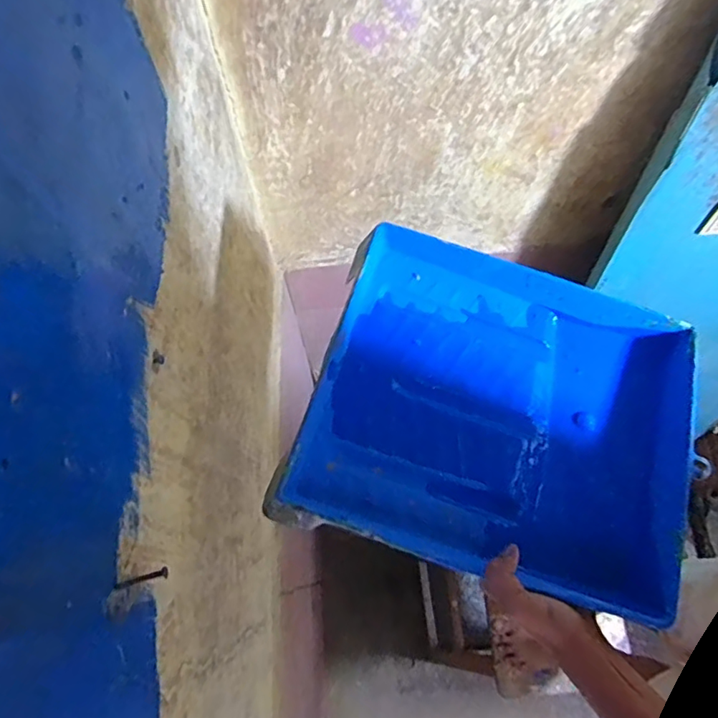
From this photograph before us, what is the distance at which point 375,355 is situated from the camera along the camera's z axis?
0.53 metres

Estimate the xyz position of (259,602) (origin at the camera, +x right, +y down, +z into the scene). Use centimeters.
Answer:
(-13.6, 33.3, 75.7)

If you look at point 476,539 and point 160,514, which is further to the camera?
point 476,539

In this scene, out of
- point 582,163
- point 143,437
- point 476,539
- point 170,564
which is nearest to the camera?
point 143,437

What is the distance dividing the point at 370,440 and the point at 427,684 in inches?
62.75

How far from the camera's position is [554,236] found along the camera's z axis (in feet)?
3.52

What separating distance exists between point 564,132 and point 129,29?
2.053 ft

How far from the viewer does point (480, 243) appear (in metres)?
1.05

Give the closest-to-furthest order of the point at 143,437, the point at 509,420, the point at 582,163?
the point at 143,437 < the point at 509,420 < the point at 582,163

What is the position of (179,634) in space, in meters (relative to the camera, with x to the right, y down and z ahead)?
(-0.143, 0.219, 0.439)

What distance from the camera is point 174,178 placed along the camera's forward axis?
47.9 cm

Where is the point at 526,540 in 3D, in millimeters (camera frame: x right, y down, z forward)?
(148, 161, 489)

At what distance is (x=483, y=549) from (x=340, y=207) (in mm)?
629

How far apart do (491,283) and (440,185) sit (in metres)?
0.38

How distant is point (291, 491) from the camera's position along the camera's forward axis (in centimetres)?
45.8

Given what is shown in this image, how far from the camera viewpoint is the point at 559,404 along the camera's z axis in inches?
21.93

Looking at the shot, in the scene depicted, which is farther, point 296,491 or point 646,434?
point 646,434

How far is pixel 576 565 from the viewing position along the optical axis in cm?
48.1

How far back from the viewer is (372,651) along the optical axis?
177.7cm

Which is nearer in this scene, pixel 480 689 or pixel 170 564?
pixel 170 564

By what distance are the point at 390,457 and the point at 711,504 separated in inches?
67.54

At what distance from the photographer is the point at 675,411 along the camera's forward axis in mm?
543

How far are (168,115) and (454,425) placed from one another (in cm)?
37.5
